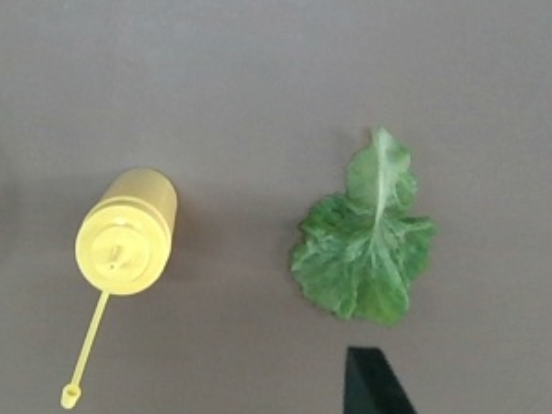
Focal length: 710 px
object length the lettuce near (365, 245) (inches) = 6
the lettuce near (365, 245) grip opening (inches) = 4
